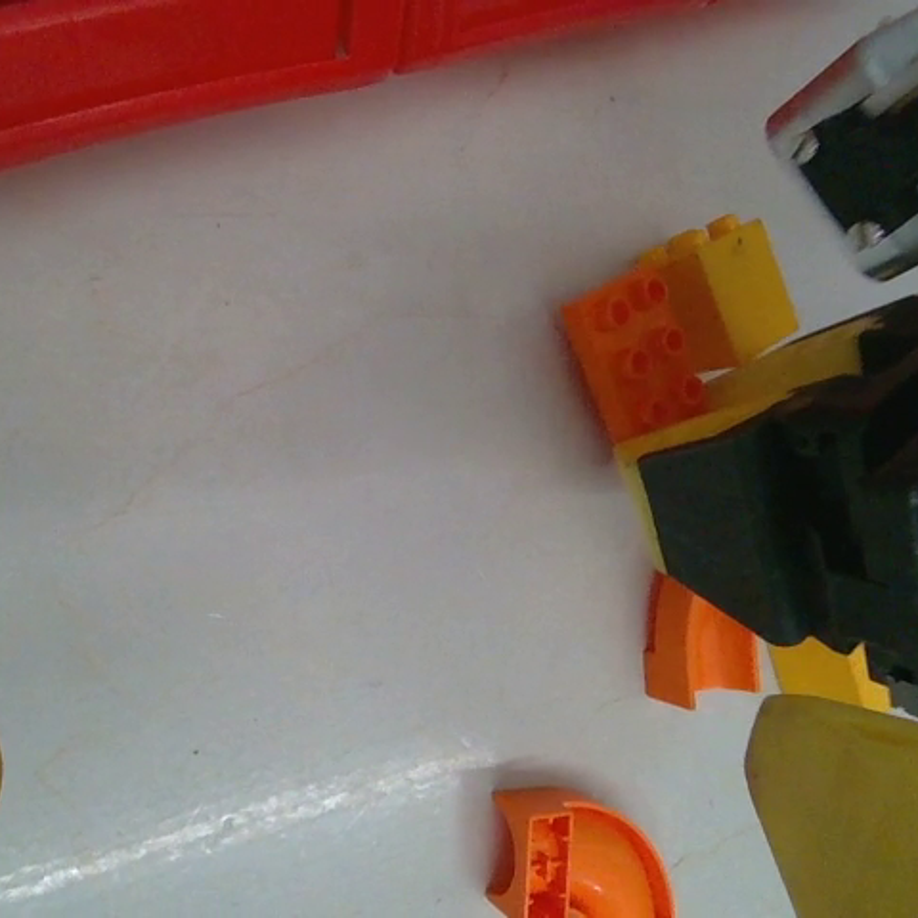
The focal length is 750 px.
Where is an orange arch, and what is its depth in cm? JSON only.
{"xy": [578, 861], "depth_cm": 22.2}
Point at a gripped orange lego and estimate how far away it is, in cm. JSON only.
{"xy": [641, 354], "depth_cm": 22.7}
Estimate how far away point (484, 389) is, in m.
0.228
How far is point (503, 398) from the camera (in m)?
0.231
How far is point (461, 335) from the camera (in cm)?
22.6
